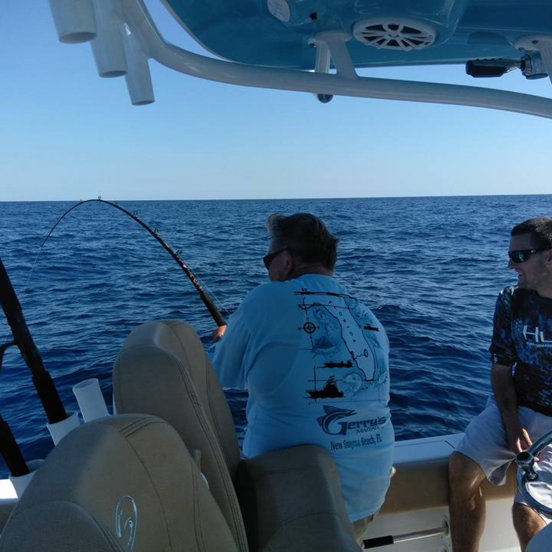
[INFO] the white rod holder tube at pixel (x=137, y=73) or the black sunglasses at pixel (x=524, y=254) farther away: the black sunglasses
